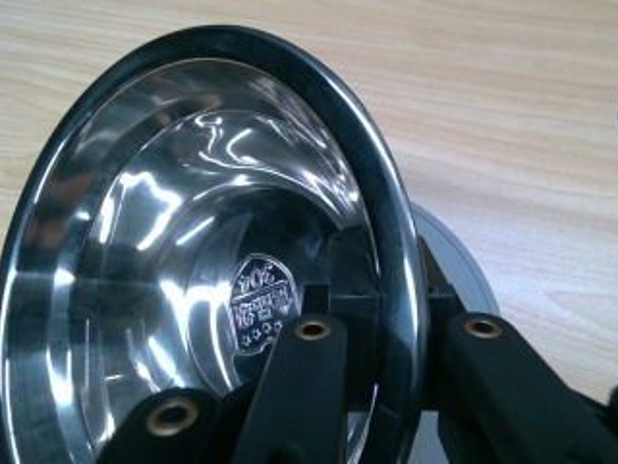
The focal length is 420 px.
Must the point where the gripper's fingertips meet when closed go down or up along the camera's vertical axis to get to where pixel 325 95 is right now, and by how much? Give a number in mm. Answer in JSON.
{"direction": "up", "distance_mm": 34}

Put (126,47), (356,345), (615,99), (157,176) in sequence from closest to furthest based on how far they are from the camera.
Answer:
(356,345) < (157,176) < (615,99) < (126,47)

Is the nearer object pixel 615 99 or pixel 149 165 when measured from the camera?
pixel 149 165

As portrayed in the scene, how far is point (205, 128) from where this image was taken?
0.144 metres

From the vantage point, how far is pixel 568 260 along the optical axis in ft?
0.569

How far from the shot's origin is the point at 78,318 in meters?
0.157

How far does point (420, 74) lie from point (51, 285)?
19.9 cm

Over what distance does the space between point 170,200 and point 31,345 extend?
0.066 meters

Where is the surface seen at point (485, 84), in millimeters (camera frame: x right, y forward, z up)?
(95, 217, 79)

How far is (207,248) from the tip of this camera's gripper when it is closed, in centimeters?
7.7

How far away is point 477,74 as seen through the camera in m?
0.221

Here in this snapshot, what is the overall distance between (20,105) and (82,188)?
0.165 meters

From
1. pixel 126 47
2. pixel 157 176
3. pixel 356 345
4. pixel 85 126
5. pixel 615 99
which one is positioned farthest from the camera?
pixel 126 47

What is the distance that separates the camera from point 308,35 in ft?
0.835

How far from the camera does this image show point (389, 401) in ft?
0.235

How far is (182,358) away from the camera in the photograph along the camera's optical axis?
159 mm

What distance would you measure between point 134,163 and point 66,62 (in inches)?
6.89

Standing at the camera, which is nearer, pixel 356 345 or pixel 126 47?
pixel 356 345

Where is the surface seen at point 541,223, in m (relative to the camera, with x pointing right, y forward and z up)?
(0.105, 0.182, 0.004)

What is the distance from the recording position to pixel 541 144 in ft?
0.648

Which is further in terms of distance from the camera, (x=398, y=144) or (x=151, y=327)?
(x=398, y=144)

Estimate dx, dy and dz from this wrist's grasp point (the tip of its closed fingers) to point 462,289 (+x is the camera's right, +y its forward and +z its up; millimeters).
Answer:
(48, 62, -18)

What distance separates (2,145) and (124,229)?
6.01 inches

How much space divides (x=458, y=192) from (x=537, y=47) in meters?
0.103

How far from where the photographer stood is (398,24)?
0.246 meters

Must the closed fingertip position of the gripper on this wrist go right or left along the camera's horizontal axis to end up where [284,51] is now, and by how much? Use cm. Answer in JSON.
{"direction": "left", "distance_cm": 2.2}

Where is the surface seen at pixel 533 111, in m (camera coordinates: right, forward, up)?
(0.115, 0.206, 0.062)
